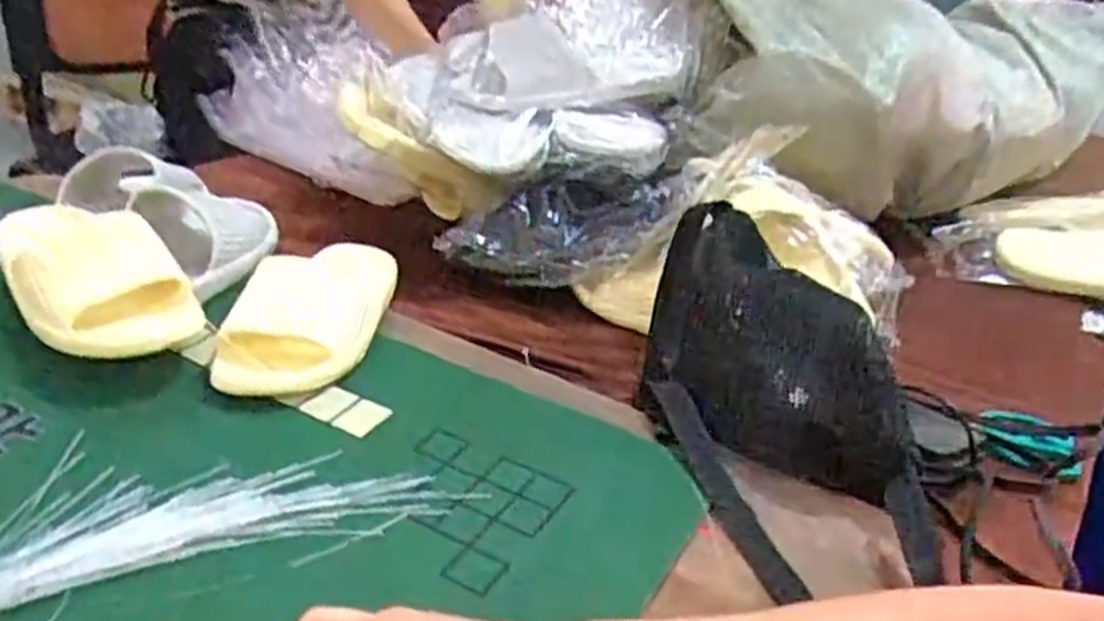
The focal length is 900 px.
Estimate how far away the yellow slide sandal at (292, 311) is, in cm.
74.8
